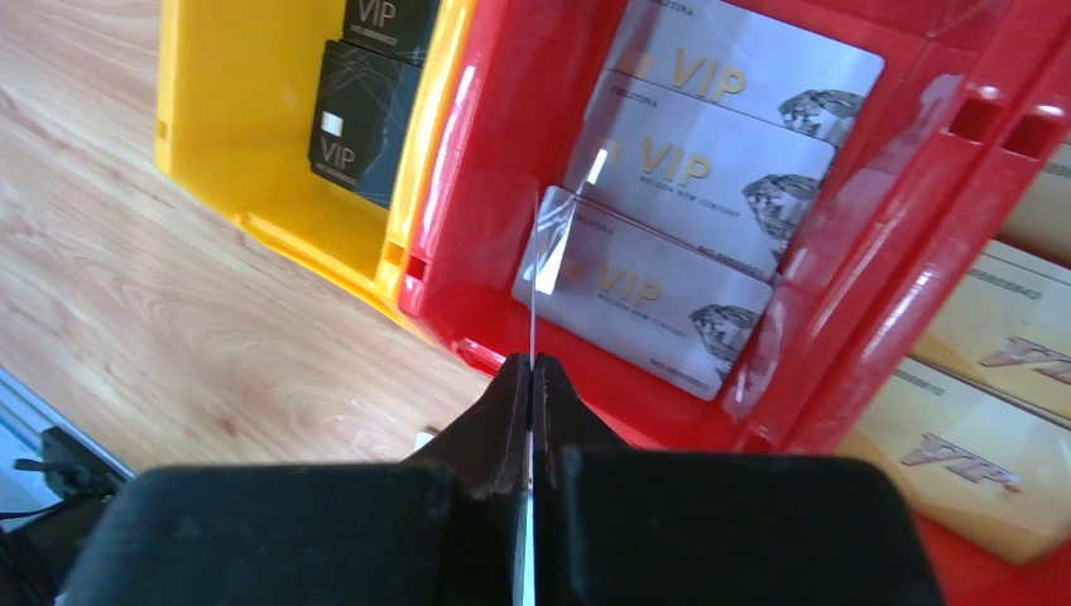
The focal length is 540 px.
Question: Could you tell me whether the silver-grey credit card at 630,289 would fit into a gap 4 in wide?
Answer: yes

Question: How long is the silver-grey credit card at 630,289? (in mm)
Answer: 94 mm

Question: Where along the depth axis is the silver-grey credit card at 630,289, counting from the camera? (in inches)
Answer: 8.5 in

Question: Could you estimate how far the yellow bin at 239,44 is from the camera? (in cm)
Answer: 20.8 cm

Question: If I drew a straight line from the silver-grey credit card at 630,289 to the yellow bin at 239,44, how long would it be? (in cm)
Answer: 18.0 cm

